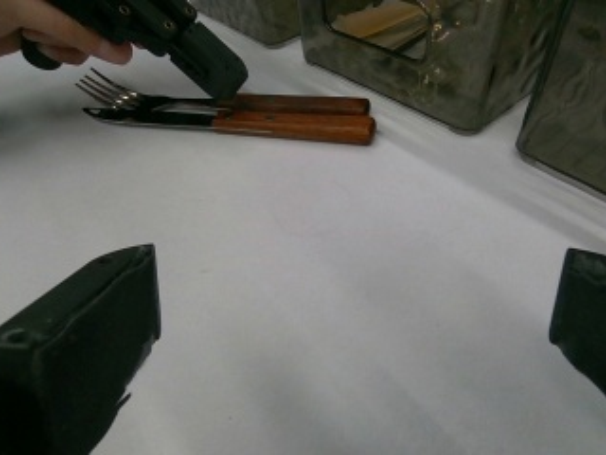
Tell me how far it is between pixel (527, 338) and the fork near (114, 91). (in inches) Digits only.
12.1

Tell me how far it is between the knife near (146, 114) and pixel (336, 54). (in inches) Digits only.
5.2

Tell me how far it is between pixel (451, 414) and pixel (245, 319). (in inches) Digits only.
3.2

Tell me how far it is between pixel (23, 50) and pixel (326, 366). (in inches) Digits only.
10.3

